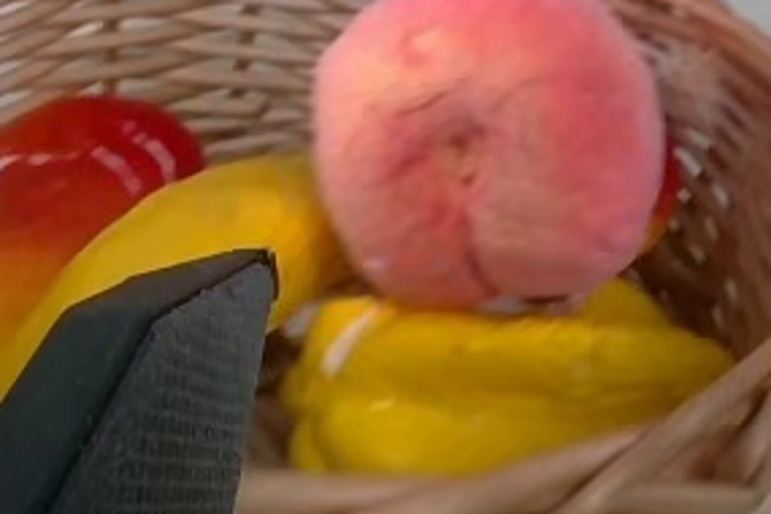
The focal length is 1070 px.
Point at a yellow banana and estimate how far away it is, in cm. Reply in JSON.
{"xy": [485, 374], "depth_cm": 18.9}
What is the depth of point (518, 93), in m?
0.18
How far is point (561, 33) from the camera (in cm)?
18.2
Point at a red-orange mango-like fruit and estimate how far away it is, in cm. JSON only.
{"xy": [36, 212], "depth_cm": 20.9}
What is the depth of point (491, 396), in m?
0.19
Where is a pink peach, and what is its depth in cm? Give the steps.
Location: (488, 133)
Edges: (312, 133), (664, 133)
Size in the image = 664 − 312 = 352 px
True size ≈ 6.3 cm
Distance from the camera = focal length × true size / size in the image = 1070 × 6.3 / 352 = 19.2 cm
